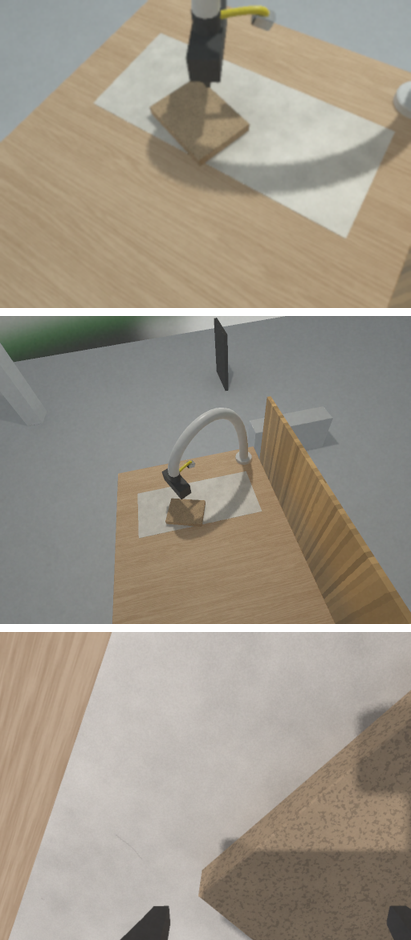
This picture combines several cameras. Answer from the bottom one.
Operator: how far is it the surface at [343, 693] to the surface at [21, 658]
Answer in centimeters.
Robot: 15.7 cm
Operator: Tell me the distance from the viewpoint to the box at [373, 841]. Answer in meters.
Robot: 0.178 m
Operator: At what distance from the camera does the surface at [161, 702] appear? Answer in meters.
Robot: 0.187 m
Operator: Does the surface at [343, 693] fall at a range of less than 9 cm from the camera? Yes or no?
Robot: no
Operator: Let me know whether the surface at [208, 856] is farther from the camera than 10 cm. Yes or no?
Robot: yes
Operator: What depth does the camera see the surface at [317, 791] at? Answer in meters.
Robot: 0.177 m
